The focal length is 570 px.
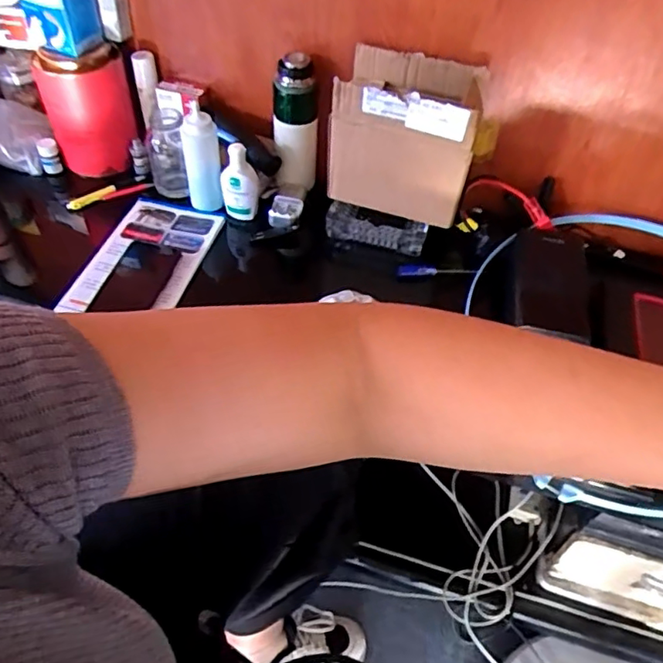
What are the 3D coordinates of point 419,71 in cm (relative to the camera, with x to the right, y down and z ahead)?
(12.1, -35.5, 77.8)

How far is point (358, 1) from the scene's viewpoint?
0.794m

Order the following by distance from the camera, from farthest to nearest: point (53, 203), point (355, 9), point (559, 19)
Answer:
1. point (53, 203)
2. point (355, 9)
3. point (559, 19)

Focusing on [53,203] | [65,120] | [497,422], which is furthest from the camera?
[53,203]

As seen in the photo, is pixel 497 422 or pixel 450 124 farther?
pixel 450 124

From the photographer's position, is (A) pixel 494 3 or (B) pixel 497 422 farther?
(A) pixel 494 3

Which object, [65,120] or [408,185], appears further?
[65,120]

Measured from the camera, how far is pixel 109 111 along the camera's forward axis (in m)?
0.907

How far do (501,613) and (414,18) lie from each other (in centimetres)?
85.8

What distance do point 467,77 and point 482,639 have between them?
2.668 feet

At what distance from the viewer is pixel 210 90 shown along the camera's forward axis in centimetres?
92.7

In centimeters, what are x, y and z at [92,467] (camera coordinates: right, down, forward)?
(-8.8, 5.0, 20.9)

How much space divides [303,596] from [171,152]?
712 millimetres

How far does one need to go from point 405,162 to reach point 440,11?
0.194 m

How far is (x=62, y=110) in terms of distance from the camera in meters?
0.930

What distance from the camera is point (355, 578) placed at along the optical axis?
89.6cm

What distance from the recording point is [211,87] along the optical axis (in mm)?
923

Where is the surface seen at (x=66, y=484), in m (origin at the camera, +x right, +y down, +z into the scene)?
(-0.092, 0.053, 0.199)

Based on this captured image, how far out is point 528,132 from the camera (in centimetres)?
81.7

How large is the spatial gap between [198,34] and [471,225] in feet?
1.885

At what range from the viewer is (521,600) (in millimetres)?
881

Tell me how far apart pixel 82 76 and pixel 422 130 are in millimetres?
537

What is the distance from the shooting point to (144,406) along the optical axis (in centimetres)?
24.7
